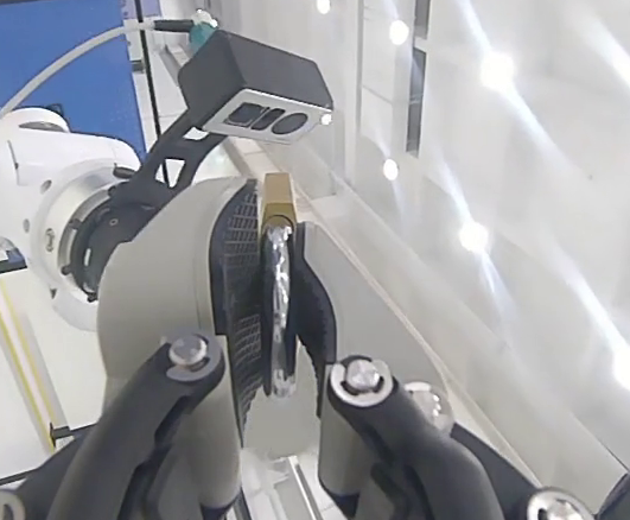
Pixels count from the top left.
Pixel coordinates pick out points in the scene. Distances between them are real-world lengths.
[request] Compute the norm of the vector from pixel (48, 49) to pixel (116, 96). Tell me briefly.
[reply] From pixel (48, 49) to pixel (116, 96) it is 43cm.
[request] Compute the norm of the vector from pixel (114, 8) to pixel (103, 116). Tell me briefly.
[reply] From pixel (114, 8) to pixel (103, 116) it is 60cm.
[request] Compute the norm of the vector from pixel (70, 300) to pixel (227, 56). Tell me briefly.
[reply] From pixel (70, 300) to pixel (227, 56) it is 17cm.
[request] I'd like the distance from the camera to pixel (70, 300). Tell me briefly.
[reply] Pixel (70, 300) appears at a camera distance of 31cm.
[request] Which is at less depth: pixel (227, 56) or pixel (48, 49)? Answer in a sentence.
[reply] Measured from the camera, the closer of pixel (227, 56) and pixel (48, 49) is pixel (227, 56).
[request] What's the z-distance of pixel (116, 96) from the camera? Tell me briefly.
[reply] Along the camera's viewing axis, pixel (116, 96) is 314cm out.
